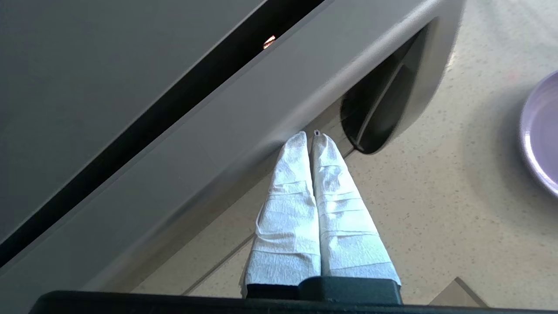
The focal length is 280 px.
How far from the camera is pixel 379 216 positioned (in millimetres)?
359

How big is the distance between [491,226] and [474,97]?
171 millimetres

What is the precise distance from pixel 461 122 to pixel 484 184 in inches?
3.33

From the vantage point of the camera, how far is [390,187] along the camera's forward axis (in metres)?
0.364

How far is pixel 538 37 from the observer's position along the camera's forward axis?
38.0 cm

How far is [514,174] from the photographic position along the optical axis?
13.85 inches

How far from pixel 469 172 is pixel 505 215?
6.6cm

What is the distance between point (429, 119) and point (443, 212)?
0.123 m

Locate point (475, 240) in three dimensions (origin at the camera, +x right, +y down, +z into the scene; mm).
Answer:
(243, 102, 342)

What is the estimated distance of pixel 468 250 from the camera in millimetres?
341

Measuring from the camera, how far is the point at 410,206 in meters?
0.358

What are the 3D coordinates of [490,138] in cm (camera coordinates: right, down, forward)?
(27.7, -2.6, 36.3)

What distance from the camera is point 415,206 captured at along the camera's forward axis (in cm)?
35.7

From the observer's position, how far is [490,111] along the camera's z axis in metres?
0.369

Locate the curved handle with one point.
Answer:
(392, 100)
